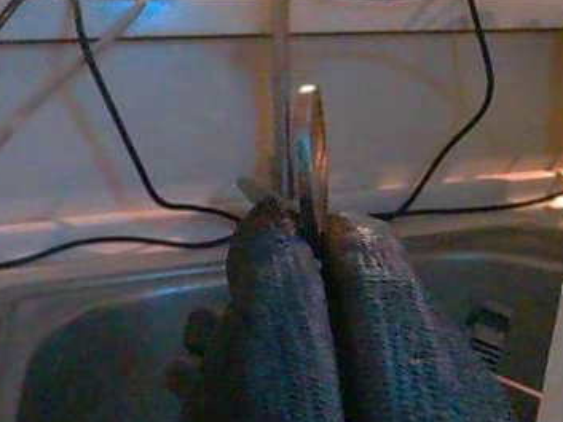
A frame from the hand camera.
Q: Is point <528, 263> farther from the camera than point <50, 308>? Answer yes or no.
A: Yes
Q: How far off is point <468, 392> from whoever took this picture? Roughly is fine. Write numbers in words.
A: Six centimetres
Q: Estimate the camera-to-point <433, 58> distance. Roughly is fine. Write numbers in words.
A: Sixty-six centimetres
